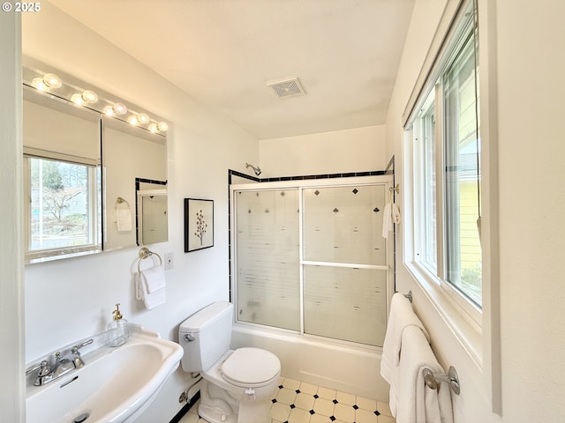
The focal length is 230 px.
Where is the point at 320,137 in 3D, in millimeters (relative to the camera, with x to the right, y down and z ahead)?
(460, -915, 2762)

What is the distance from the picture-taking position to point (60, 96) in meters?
1.09

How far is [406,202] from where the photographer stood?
1.41 metres

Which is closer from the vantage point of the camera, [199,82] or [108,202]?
[108,202]

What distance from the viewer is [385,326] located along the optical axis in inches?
80.4

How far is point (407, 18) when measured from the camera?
1.16 meters

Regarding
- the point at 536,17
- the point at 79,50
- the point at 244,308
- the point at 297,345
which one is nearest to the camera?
the point at 536,17

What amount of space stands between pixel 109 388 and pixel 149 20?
1.89m

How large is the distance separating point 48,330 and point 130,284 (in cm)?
39

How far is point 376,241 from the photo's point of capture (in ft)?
6.88

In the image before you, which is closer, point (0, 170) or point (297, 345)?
point (0, 170)

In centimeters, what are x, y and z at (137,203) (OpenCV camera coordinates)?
(-93, -5, 144)

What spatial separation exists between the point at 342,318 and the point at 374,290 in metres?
0.43

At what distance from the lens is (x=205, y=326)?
1.70 m

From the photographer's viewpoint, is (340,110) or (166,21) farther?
(340,110)

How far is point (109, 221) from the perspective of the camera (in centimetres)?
128

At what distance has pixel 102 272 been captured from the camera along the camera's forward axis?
1.25 metres

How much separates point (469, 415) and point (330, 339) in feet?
5.51

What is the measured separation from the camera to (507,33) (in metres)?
0.44

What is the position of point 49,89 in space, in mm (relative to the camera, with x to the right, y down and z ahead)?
(-1083, -569, 1048)

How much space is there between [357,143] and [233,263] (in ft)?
6.40

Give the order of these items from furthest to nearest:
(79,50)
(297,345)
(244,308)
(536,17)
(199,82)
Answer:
(244,308) > (297,345) > (199,82) > (79,50) > (536,17)

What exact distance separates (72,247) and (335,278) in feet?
6.53
